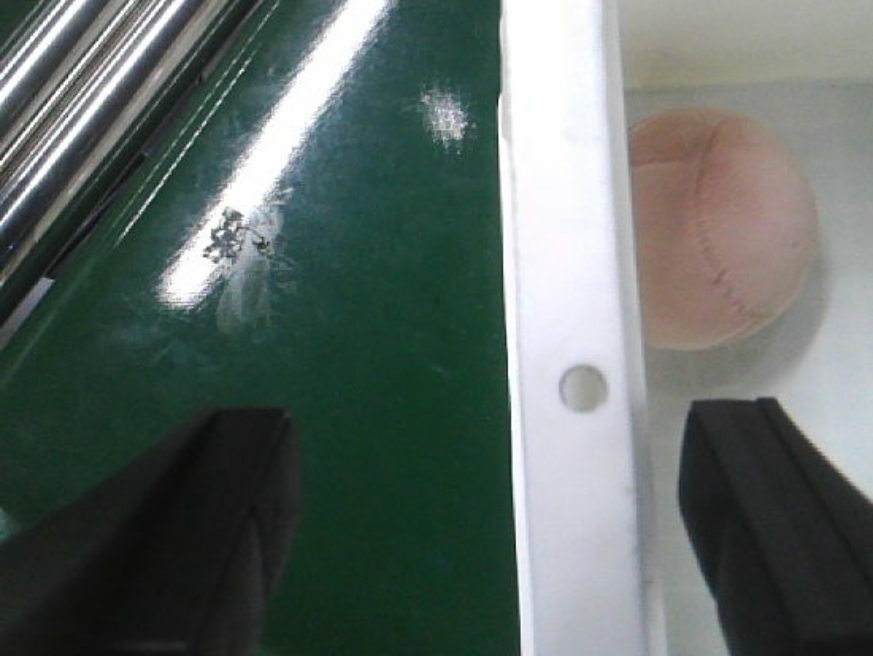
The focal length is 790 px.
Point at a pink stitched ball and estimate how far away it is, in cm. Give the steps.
Location: (723, 235)
Edge pixels: (716, 110), (736, 339)
Size in pixels = sqrt((736 - 716)**2 + (339 - 110)**2) = 230 px
Actual size ~ 8.3 cm
Depth = focal length * actual size / size in pixels = 790 * 8.3 / 230 = 28.5 cm
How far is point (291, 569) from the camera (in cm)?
32.0
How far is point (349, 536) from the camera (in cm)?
32.4
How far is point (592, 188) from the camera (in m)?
0.115
